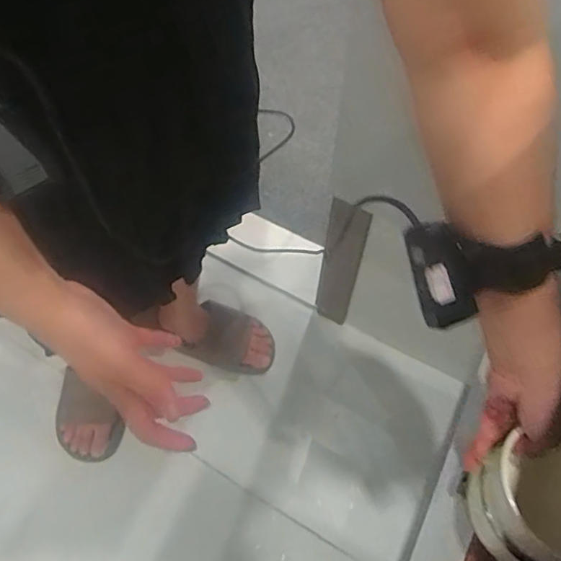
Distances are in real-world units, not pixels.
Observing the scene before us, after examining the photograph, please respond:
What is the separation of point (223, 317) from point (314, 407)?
227 mm

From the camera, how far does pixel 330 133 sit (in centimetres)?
139.2

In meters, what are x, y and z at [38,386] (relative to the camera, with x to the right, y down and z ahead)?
(-0.418, 0.181, 0.952)

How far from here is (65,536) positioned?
0.841 meters

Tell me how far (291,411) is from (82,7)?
28.77 inches

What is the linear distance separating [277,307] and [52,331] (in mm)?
702

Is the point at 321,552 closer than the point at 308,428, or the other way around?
the point at 321,552

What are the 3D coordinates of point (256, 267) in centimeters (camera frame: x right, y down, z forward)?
(-4.7, -2.9, 105.3)

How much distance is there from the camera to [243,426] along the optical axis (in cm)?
91.9

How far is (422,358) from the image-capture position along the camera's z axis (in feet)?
3.251

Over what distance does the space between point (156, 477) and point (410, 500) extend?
41.4 cm

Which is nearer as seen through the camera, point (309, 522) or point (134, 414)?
point (134, 414)

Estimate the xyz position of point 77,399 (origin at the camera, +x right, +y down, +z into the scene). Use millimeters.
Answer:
(-326, 189, 886)

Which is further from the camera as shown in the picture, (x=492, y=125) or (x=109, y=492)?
(x=109, y=492)

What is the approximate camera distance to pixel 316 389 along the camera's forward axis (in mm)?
972

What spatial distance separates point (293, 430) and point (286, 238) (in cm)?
40.2

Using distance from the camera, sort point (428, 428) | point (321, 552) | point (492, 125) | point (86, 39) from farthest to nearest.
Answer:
point (428, 428) → point (321, 552) → point (86, 39) → point (492, 125)

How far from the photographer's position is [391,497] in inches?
34.46

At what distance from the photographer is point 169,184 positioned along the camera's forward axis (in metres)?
0.607

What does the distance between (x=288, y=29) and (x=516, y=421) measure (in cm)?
141.2

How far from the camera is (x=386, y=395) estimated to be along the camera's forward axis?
0.963m

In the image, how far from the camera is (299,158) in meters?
1.316

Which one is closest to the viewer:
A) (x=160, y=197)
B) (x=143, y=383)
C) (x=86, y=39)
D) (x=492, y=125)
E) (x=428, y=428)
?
(x=492, y=125)
